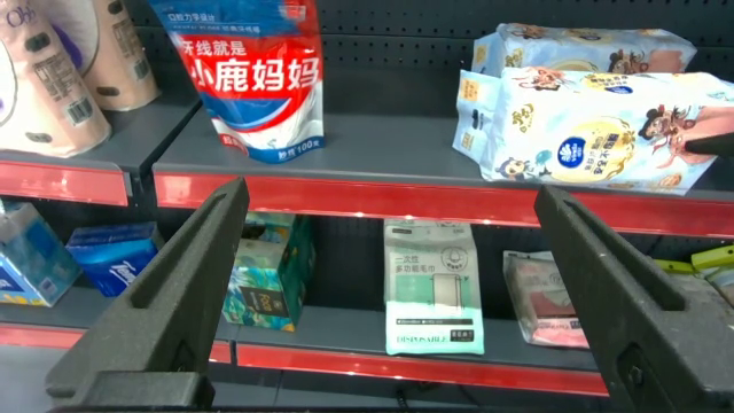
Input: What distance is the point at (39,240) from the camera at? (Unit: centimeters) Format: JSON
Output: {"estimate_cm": 65.8}
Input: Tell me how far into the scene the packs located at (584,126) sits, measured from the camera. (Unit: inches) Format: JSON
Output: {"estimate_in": 13.1}
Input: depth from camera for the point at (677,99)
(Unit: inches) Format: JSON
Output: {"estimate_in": 12.7}
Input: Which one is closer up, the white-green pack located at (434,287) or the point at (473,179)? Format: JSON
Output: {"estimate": "point at (473,179)"}
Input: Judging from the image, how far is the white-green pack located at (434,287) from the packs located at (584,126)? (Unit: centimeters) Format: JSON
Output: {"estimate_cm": 38.8}
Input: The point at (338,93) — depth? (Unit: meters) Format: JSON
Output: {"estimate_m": 0.533}
